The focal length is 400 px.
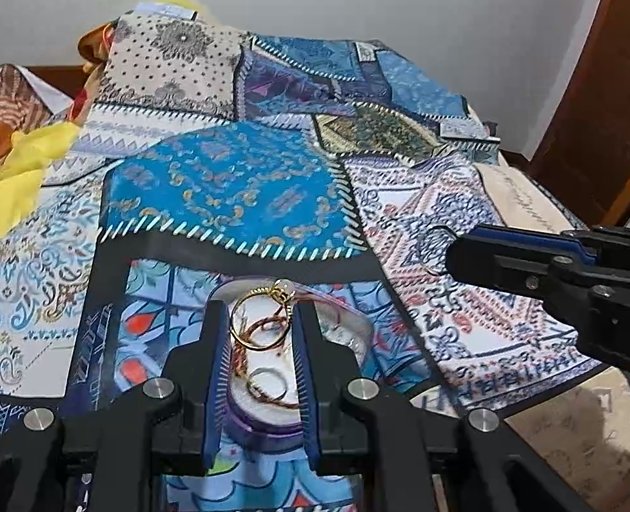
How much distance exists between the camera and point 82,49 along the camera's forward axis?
61.7 cm

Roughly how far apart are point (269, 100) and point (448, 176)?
0.392 m

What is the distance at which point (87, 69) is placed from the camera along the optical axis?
675 mm

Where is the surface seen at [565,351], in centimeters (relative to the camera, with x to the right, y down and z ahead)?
(18.6, 7.4, 24.4)

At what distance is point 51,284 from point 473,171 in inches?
16.90

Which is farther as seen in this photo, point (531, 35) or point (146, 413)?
point (531, 35)

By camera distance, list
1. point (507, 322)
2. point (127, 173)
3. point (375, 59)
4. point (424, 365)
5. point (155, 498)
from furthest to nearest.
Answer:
point (375, 59), point (127, 173), point (507, 322), point (424, 365), point (155, 498)

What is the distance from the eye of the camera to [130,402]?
0.241 ft

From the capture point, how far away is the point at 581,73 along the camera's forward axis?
1.682m

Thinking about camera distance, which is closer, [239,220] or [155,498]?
[155,498]

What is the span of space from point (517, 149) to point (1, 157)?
2563mm

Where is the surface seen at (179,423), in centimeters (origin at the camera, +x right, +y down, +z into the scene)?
(-2.7, 3.6, 7.4)

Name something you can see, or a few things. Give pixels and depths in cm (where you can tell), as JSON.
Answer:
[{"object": "patchwork bedspread", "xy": [236, 178], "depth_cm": 35.6}, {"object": "gold ring", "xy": [259, 324]}, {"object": "small round jewelry dish", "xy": [349, 331], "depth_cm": 24.2}]

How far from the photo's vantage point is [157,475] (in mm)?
64

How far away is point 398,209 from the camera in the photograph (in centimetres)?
38.7

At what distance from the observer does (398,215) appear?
0.369 m

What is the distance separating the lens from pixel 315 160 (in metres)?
0.415

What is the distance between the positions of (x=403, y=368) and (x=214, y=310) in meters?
0.151
